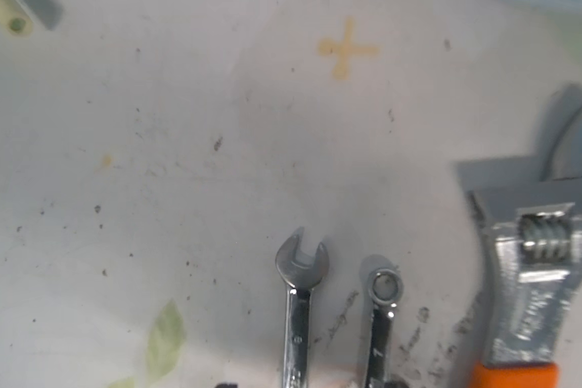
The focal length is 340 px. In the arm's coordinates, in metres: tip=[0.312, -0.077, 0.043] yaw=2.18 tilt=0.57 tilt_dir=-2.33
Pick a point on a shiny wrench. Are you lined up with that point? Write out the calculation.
Shiny wrench: pixel (386, 288)
Where the gripper would land: (322, 342)
Gap right in the picture ~ 0.024 m
Gap up in the picture ~ 0.020 m
Picture right, in the arm's axes = (cos(yaw), sin(yaw)) = (cos(2.18), sin(2.18)) = (-0.572, 0.820)
Picture up, in the arm's axes = (-sin(yaw), cos(yaw)) = (-0.820, -0.572)
Move = gap right * picture right + gap up * picture up = 0.024 * (-0.572, 0.820) + 0.020 * (-0.820, -0.572) = (-0.030, 0.008) m
Goal = tip + move = (0.312, -0.077) + (-0.030, 0.008) = (0.282, -0.069) m
Length of the move = sqrt((-0.030)**2 + 0.008**2) = 0.031 m
Lined up (within 0.02 m)? 0.031 >= 0.02, so no
